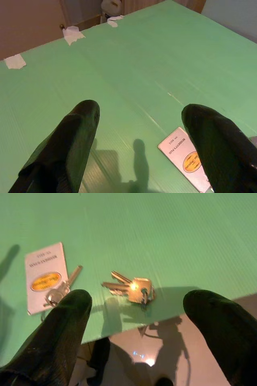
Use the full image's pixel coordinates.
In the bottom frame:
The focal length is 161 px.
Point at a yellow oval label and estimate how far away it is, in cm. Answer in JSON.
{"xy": [45, 278], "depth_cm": 19.3}
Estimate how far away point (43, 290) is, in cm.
18.8
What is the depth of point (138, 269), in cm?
17.9
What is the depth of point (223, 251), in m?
0.17
